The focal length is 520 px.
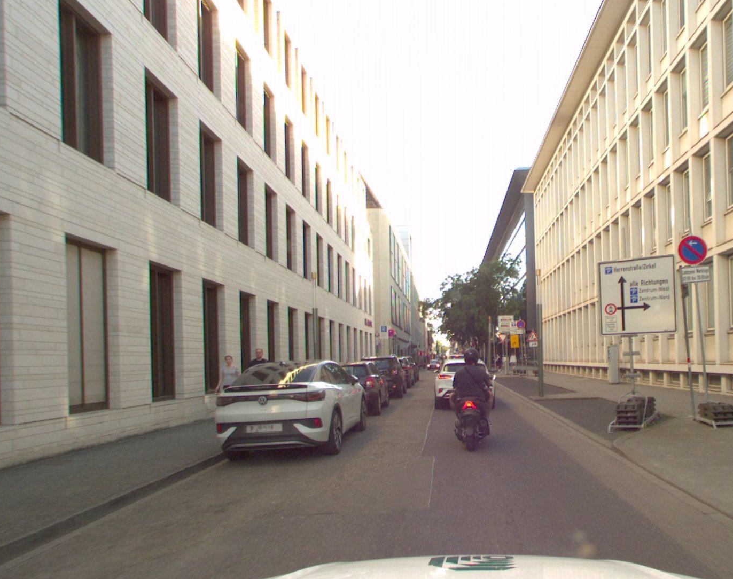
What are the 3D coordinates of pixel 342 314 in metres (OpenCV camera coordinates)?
(-1.20, 1.55, 31.84)

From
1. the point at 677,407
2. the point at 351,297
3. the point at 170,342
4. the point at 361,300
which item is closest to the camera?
the point at 677,407

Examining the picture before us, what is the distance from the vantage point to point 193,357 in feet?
45.2

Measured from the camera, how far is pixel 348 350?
3410 cm

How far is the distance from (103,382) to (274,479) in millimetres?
5356

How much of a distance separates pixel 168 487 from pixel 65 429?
10.6 feet

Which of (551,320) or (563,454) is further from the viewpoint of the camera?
(551,320)

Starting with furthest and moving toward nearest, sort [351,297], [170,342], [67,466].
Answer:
[351,297], [170,342], [67,466]

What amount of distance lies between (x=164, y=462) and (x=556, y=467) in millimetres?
5859

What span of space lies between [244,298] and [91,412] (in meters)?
8.25

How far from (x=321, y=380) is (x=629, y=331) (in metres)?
6.51

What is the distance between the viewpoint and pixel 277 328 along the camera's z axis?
67.2 feet

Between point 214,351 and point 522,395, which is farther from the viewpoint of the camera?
point 522,395

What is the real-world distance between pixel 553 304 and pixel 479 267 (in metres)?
27.4

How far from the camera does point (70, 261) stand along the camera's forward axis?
10.3 m

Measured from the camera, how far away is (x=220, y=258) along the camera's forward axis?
1582 cm

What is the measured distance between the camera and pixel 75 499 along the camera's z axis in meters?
6.28

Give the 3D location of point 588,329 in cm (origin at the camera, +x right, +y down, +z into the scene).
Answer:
(1218, 207, 2664)

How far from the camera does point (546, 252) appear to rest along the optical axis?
37710 mm

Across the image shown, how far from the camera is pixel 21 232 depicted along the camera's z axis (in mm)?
9029

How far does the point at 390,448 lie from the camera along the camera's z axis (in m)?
8.62

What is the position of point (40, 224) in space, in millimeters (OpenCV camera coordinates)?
(-4909, -900, 9405)

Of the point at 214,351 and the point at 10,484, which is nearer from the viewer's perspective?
the point at 10,484
